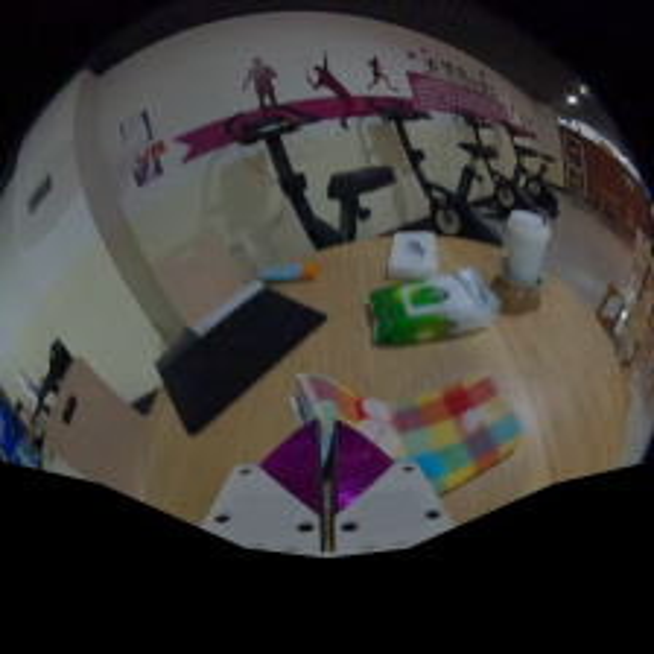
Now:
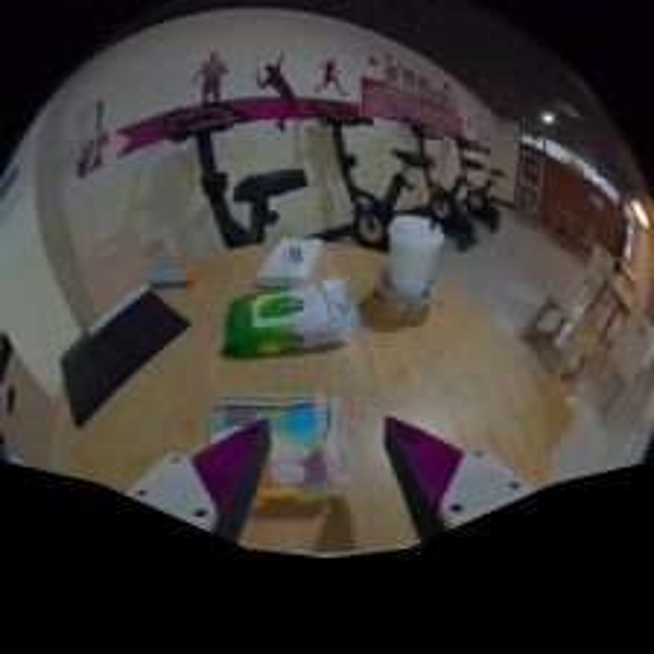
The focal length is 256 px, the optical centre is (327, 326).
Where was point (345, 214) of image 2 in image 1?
[420, 208]
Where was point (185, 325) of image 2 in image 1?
[321, 318]
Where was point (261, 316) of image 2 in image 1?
[413, 305]
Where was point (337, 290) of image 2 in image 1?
[472, 279]
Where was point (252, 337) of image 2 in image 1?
[409, 325]
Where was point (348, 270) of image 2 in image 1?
[466, 261]
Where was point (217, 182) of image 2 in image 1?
[295, 183]
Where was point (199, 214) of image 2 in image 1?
[277, 215]
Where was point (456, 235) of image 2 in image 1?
hidden
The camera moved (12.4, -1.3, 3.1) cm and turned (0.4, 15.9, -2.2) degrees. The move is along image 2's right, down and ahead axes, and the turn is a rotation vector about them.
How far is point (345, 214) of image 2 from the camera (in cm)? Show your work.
Match in image 1: (420, 208)
Lens distortion: too large to triangulate
Estimated depth ≈ 253.3 cm
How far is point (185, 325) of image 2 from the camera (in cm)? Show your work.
Match in image 1: (321, 318)
Lens distortion: too large to triangulate
Estimated depth ≈ 41.8 cm
